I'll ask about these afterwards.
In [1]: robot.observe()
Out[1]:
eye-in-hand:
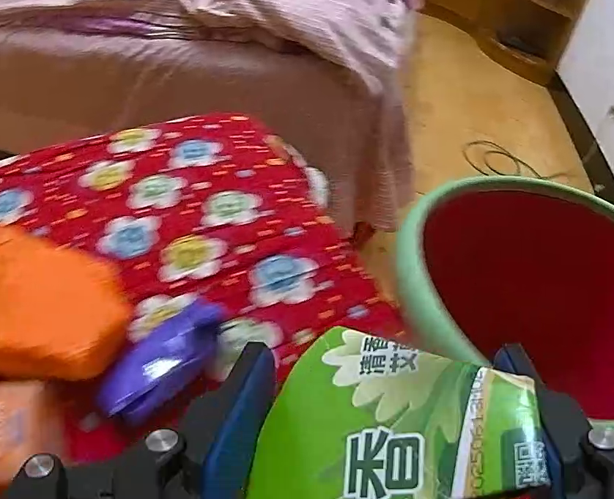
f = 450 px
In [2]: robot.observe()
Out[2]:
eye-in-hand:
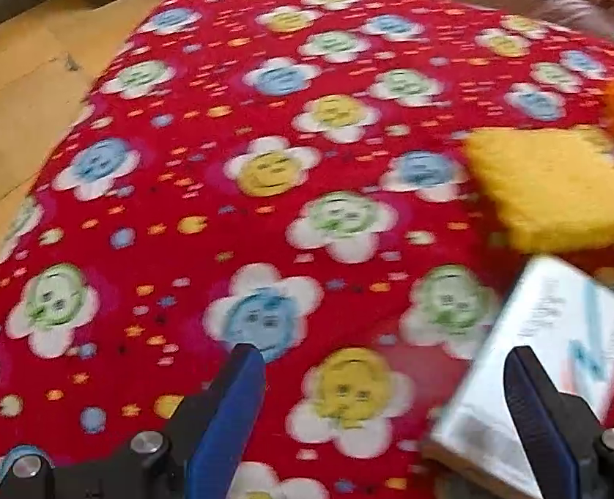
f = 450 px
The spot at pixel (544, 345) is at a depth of 13.7 cm.
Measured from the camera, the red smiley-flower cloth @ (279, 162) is 20.7 cm away.
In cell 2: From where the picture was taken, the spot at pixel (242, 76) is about 24.6 cm away.
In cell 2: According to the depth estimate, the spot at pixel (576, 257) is 18.3 cm from the camera.
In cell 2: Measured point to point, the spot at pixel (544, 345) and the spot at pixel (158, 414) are 13.5 cm apart.
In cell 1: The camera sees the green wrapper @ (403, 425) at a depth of 8.7 cm.
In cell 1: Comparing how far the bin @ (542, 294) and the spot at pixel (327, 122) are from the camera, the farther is the spot at pixel (327, 122).
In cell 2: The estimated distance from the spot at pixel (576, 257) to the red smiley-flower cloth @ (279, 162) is 14.7 cm.
